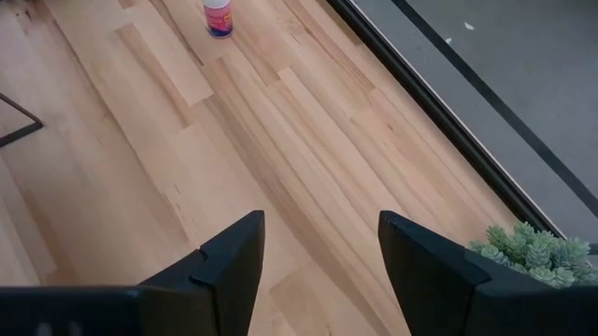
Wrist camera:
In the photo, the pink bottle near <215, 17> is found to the left of the gripper.
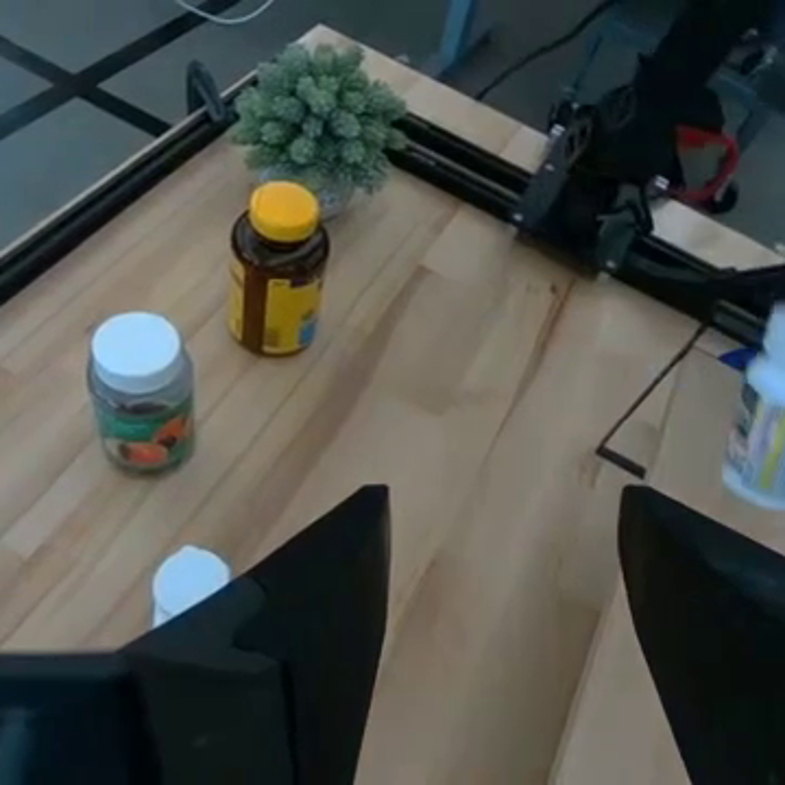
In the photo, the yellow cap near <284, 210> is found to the left of the gripper.
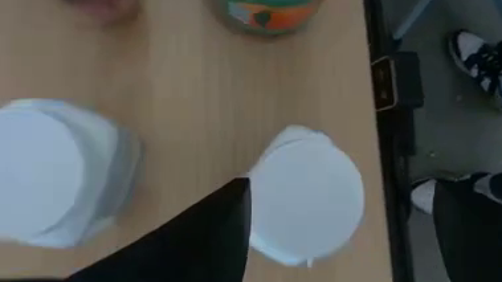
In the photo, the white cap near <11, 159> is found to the left of the gripper.
